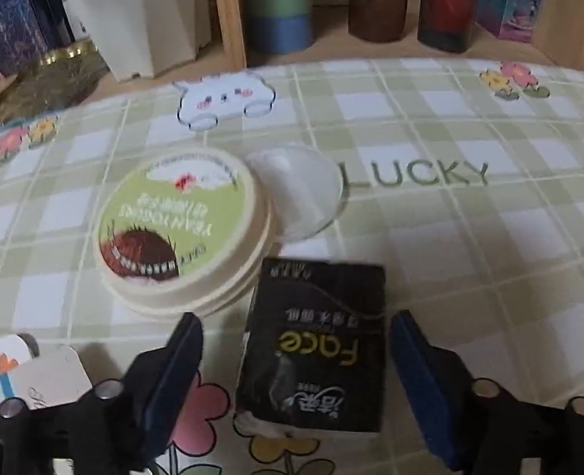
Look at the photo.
> What's the depth of the surface at (30, 278) in this frame? Roughly is fine.
Depth: 16 cm.
> Camera-to-surface at (513, 210) range? Roughly is fine.
Roughly 17 cm from the viewpoint.
> Between the surface at (406, 126) and the surface at (513, 210), how far is it? Roughly is fine.
About 9 cm apart.
> What's the z-distance of the surface at (501, 107) from the camera? Roughly is fine.
Roughly 23 cm.
